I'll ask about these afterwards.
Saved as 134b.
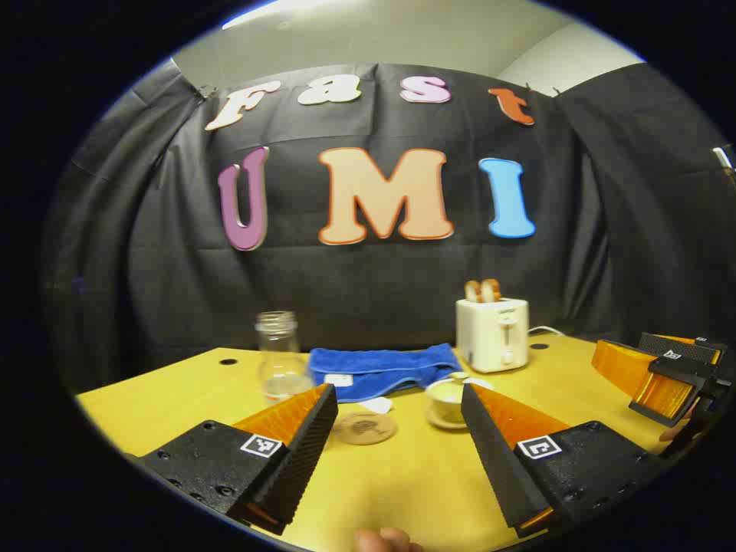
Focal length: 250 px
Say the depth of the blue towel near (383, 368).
18.2 inches
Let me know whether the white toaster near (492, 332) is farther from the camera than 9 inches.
yes
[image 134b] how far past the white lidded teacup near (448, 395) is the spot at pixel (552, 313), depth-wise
14.2 inches
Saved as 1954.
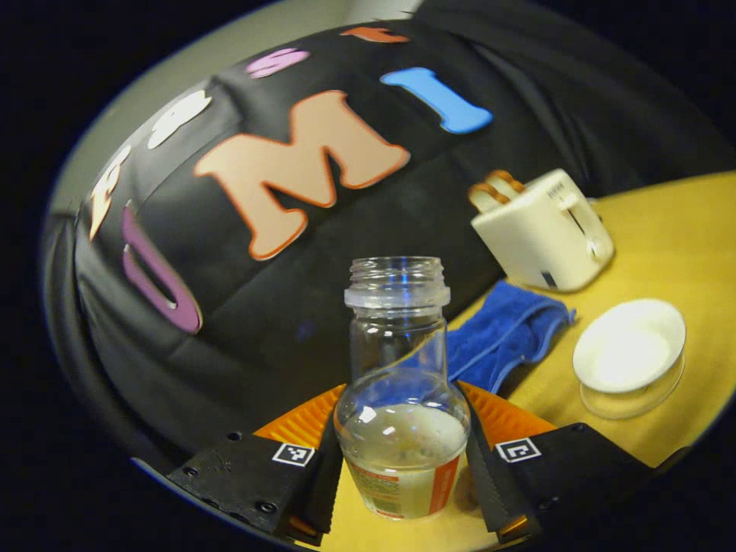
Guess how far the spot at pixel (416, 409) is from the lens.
3.2 inches
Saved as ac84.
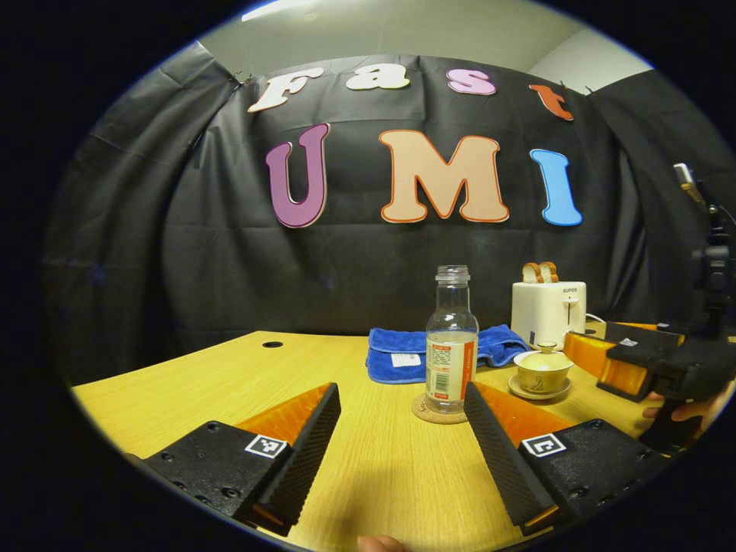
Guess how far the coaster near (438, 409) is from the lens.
10.4 inches
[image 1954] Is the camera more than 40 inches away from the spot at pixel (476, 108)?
no
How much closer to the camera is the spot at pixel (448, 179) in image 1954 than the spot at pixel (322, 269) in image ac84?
9.8 inches
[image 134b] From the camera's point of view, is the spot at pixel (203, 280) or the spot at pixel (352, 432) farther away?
the spot at pixel (203, 280)
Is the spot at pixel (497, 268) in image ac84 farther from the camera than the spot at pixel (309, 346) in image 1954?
yes
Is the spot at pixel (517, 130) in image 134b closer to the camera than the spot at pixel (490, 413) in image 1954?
no
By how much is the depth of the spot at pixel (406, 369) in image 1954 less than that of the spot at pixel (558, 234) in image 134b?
21.6 inches
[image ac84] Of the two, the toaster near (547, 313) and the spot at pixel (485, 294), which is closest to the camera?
the toaster near (547, 313)
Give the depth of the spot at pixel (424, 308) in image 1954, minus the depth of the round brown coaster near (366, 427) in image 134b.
-8.3 inches
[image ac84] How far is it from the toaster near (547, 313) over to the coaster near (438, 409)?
13.2 inches
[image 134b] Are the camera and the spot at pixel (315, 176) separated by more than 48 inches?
no
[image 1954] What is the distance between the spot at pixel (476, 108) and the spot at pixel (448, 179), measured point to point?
11.0 inches
